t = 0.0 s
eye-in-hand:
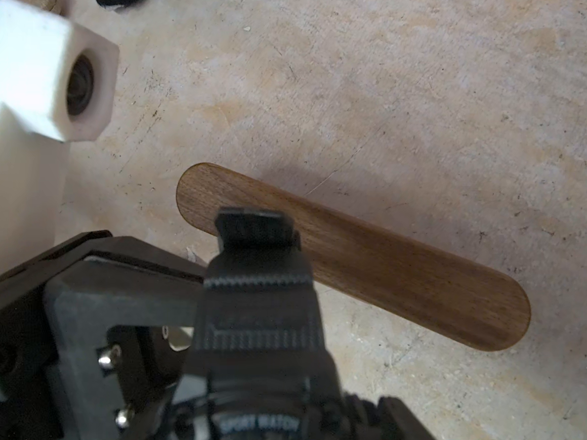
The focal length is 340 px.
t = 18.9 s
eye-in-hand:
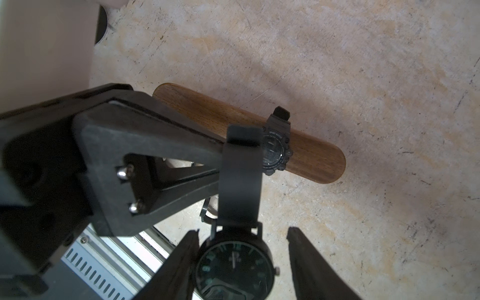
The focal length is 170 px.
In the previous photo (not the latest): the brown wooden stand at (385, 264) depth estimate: 22.8 centimeters
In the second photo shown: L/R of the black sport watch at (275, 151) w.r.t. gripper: right
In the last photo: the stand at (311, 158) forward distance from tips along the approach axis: 11.8 centimeters
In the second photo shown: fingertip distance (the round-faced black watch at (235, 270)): 1.8 centimeters
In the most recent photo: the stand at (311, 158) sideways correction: right by 8.5 centimeters
